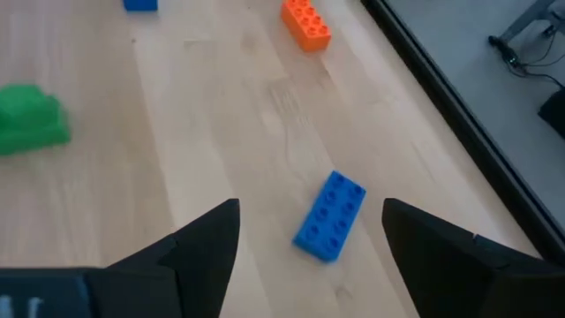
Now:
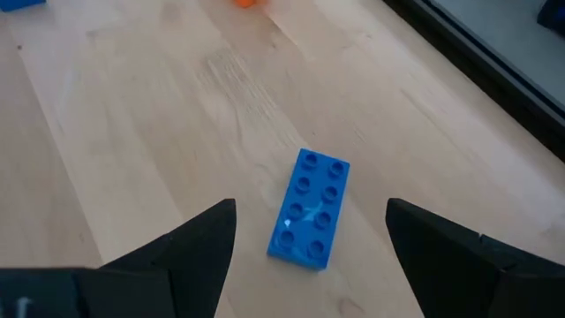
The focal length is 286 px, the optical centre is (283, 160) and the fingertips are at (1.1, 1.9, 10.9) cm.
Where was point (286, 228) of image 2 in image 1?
[314, 224]
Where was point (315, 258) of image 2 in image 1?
[330, 250]
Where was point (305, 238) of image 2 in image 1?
[326, 235]
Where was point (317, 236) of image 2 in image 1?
[334, 235]
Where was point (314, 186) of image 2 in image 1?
[338, 200]
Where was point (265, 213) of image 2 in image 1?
[296, 211]
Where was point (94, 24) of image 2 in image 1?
[191, 36]
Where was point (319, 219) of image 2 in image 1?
[337, 223]
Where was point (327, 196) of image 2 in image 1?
[346, 209]
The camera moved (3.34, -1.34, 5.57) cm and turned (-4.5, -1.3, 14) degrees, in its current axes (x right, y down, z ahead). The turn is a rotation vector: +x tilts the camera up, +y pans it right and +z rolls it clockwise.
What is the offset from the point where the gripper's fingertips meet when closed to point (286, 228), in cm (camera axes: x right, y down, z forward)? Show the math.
In image 1: (314, 224)
Lens distortion: small
With the camera's turn undone = (314, 224) rotated by (4.5, 1.3, -14) degrees = (332, 191)
Parallax in x = 332 - 286 = 46 px
Pixels from centre = 332 - 283 = 49 px
Depth = (focal length × move right - pixels from centre × move ahead) / parallax = (286 × 3.34 - 49 × 5.57) / 46 = (955.24 - 272.93) / 46 = 682.31 / 46 = 14.8 cm
Right of the camera = (x - centre x) × depth / focal length = (286 - 283) × 14.8 / 286 = 0.2 cm
Down from the camera = (y - centre y) × depth / focal length = (228 - 160) × 14.8 / 286 = 3.5 cm
From the fingertips = (right, down, depth) - fingertips = (0.2, 3.5, 14.8) - (1.1, 1.9, 10.9) = (-0.9, 1.6, 3.9) cm
Between the fingers? no
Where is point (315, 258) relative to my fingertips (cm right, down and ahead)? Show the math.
In image 1: (330, 250)
Lens distortion: small
With the camera's turn undone = (330, 250) rotated by (4.5, 1.3, -14) degrees = (353, 212)
Parallax in y = 212 - 258 = -46 px
Pixels from centre = 212 - 160 = 52 px
Depth = (focal length × move down - pixels from centre × move ahead) / parallax = (286 × (-1.34) - 52 × 5.57) / (-46) = (-383.24 - 289.64) / (-46) = -672.88 / (-46) = 14.6 cm
Right of the camera = (x - centre x) × depth / focal length = (315 - 283) × 14.6 / 286 = 1.6 cm
Down from the camera = (y - centre y) × depth / focal length = (258 - 160) × 14.6 / 286 = 5.0 cm
From the fingertips = (right, down, depth) - fingertips = (1.6, 5.0, 14.6) - (1.1, 1.9, 10.9) = (0.5, 3.1, 3.7) cm
Between the fingers? no
